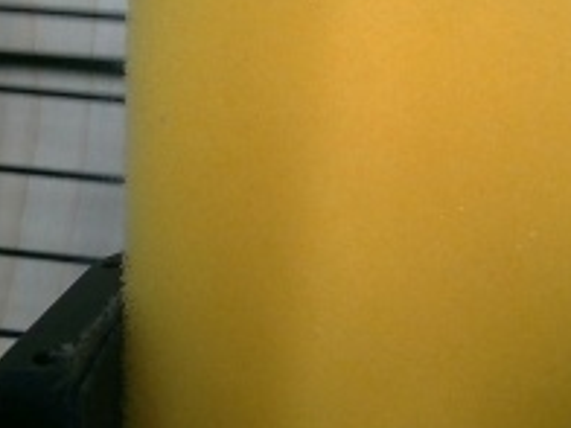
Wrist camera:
In this picture, how far from the camera is point [490, 246], in centimeters? A rough figure will do.
Answer:
About 7 cm
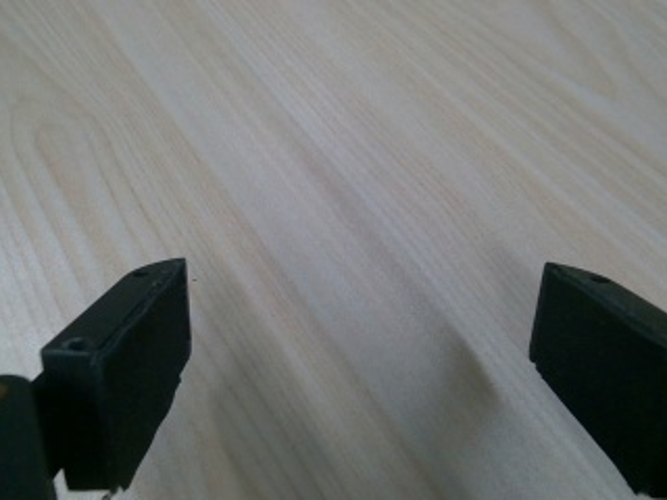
In this picture, how far from the camera is point [313, 392], in centimeters? A rough figure will do.
Answer:
About 11 cm
